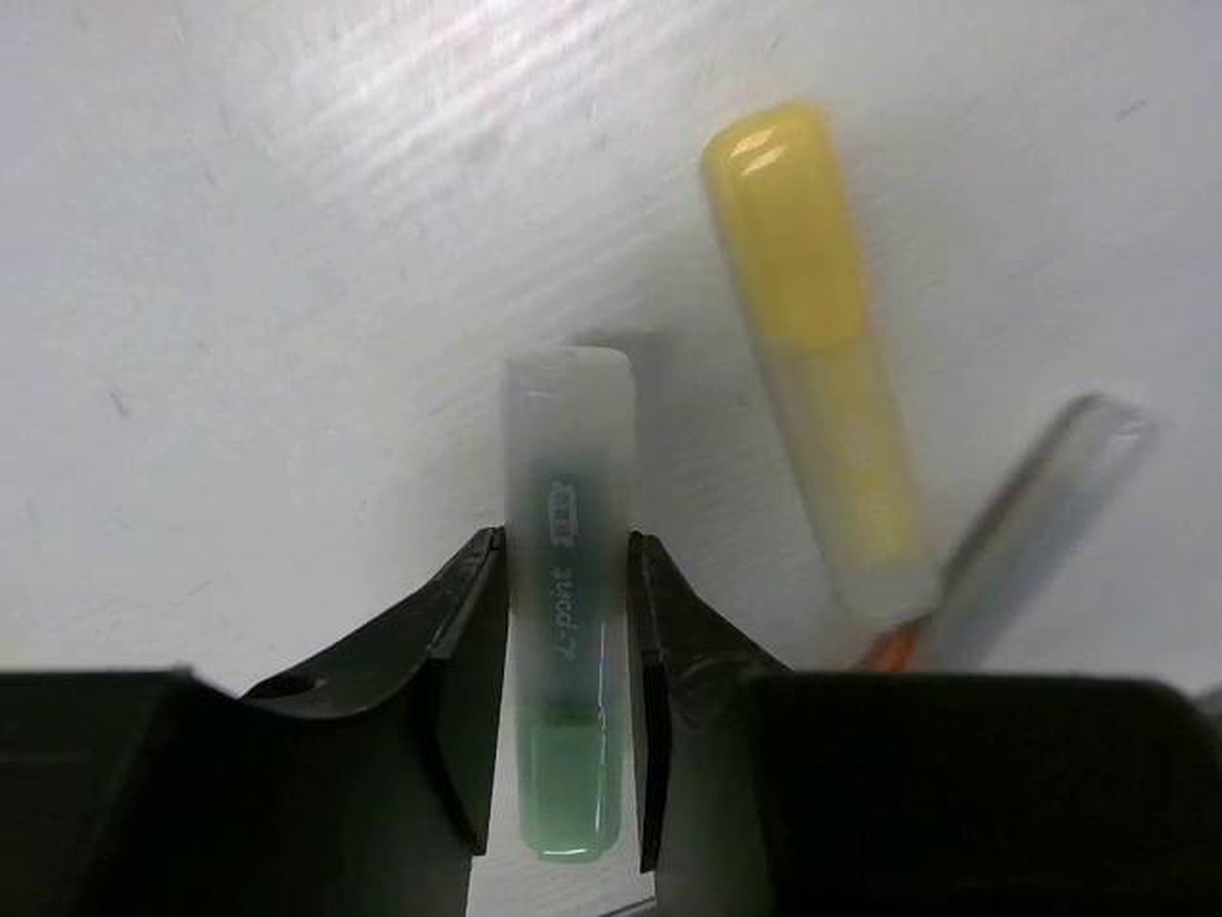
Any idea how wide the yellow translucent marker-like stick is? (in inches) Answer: Approximately 0.9 inches
